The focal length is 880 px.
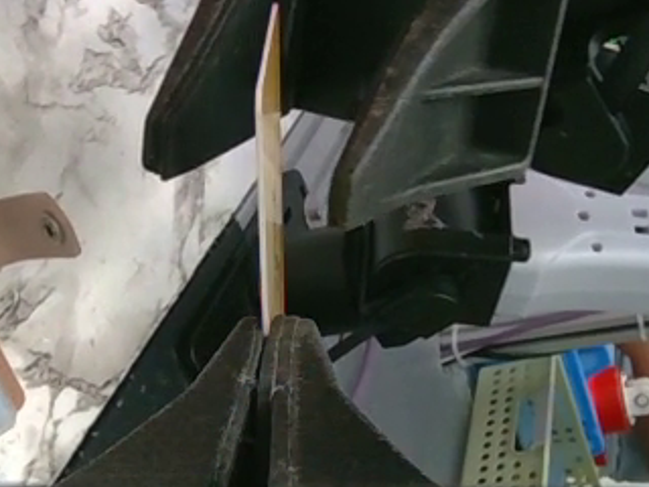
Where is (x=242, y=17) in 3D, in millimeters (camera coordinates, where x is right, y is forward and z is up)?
(-19, 201, 52)

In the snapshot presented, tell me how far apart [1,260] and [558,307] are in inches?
11.36

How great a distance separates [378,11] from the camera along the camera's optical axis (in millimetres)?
238

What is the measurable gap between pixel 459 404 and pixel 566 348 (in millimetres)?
117

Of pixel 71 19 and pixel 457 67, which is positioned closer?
pixel 457 67

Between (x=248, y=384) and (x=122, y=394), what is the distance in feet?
0.952

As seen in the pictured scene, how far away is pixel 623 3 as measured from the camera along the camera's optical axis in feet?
1.025

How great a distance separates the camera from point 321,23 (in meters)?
0.244

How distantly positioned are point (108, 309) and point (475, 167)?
0.217m

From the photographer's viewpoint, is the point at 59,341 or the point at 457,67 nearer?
the point at 457,67

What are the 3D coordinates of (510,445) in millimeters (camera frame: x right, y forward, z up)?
(171, 819, -186)

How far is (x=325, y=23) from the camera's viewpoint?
244 millimetres

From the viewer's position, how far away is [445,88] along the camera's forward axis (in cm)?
19.5

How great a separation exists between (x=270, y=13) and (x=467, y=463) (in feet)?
2.246

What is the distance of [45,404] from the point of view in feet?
1.105

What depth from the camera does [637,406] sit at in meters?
1.439

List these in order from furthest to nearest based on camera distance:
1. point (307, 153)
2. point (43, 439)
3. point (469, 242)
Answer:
point (307, 153)
point (469, 242)
point (43, 439)

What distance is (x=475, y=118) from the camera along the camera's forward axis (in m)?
0.221

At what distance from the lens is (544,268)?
432 millimetres

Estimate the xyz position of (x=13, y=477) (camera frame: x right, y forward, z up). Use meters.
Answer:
(-0.111, 0.314, -0.084)

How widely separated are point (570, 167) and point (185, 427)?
27.9cm

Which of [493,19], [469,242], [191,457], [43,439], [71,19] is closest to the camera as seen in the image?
[191,457]

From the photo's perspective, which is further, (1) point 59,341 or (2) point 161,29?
(2) point 161,29
